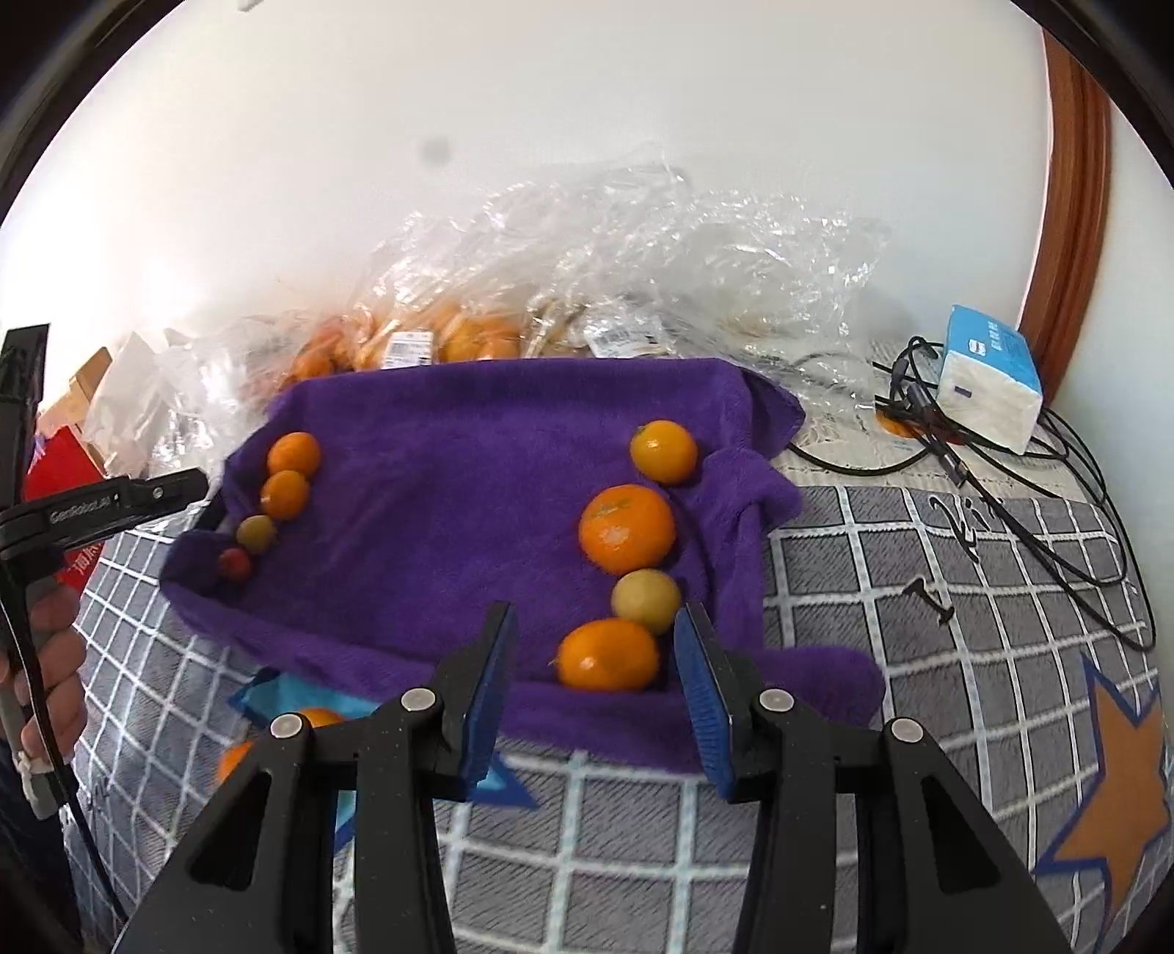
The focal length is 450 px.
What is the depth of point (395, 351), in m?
0.341
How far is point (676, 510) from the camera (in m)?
0.220
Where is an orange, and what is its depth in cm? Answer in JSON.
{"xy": [625, 528], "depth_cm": 18.8}
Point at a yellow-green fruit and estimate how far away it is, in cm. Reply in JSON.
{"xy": [646, 597], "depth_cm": 16.9}
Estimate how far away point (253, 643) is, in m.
0.164
